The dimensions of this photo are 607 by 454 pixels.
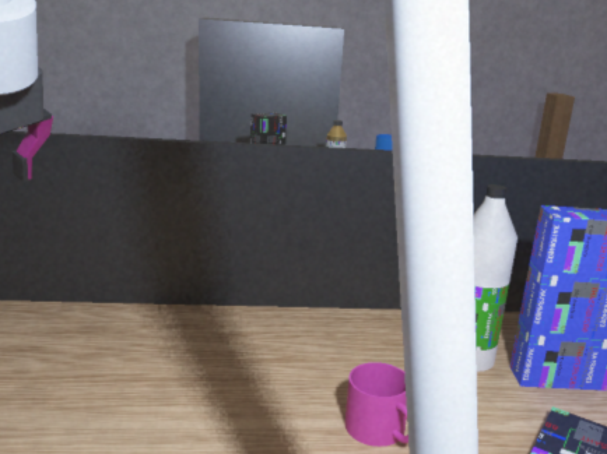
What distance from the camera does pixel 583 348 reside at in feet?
3.049

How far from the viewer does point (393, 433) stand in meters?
0.802

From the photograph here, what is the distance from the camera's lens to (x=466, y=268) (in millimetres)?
330

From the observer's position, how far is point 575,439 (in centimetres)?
80.0

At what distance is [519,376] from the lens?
96.0 centimetres

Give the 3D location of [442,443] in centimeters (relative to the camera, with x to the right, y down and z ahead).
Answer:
(8.3, 13.0, 35.2)

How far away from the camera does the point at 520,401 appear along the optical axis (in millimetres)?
917

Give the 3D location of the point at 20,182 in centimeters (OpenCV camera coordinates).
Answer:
(-49.9, -7.9, 108.1)

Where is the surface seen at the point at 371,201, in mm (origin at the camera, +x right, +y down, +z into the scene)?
(129, -47, 1117)

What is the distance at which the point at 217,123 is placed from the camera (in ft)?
8.564

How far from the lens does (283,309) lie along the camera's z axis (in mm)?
1174

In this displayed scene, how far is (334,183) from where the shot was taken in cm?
110.2
